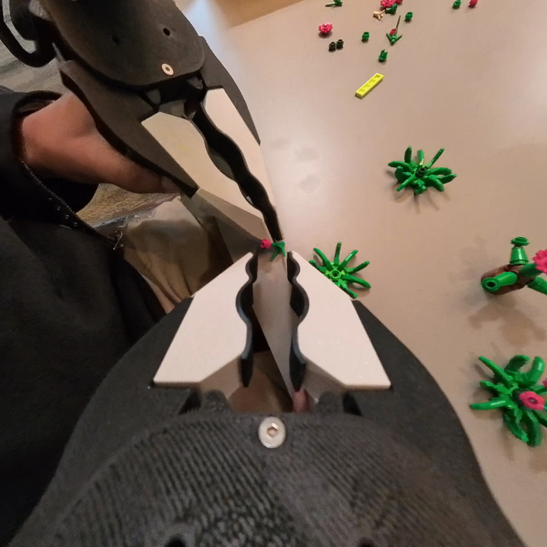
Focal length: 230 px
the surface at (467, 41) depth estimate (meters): 0.22
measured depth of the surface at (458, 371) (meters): 0.14
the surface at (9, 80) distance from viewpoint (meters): 1.56
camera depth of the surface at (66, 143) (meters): 0.15
